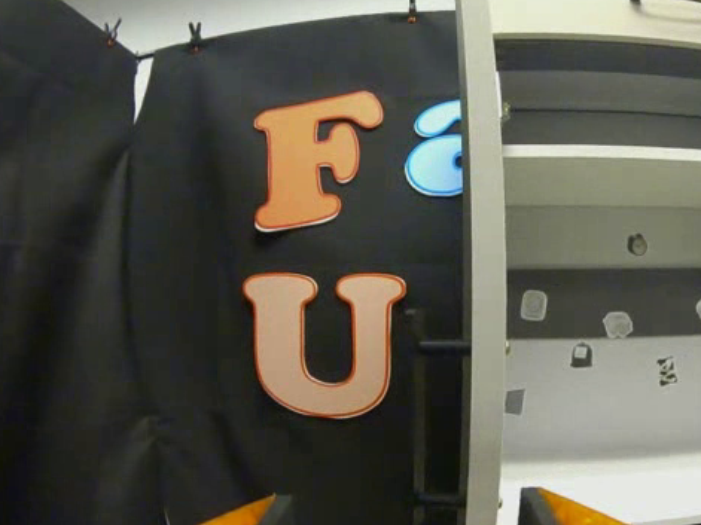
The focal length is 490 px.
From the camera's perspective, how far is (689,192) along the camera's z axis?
535 millimetres

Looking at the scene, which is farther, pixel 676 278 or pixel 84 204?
pixel 84 204

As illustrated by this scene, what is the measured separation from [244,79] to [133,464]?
964 millimetres

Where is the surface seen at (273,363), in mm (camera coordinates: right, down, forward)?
(-156, 224, 912)

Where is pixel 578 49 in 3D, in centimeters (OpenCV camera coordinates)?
(28.0, -31.4, 50.1)

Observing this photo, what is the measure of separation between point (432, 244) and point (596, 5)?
54.6 centimetres

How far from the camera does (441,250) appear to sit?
2.812 ft

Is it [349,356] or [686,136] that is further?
[349,356]

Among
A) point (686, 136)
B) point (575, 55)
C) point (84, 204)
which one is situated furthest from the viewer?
point (84, 204)

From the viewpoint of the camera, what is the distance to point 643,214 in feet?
2.17

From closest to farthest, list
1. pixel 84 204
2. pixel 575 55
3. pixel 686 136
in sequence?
1. pixel 575 55
2. pixel 686 136
3. pixel 84 204

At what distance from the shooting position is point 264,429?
0.91 meters

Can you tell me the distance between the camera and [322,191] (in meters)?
0.93

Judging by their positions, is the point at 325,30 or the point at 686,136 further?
the point at 325,30

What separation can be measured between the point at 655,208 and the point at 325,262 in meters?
0.61

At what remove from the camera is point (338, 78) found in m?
0.96

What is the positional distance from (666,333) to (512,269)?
0.28m

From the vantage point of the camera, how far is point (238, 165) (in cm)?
97.7

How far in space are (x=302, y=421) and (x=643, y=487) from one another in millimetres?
639

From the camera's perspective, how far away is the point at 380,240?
88.8 cm

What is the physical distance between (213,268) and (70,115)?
1.600 feet

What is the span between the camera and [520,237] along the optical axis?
718 mm

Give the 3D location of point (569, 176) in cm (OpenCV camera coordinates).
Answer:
(27.4, -12.8, 55.0)
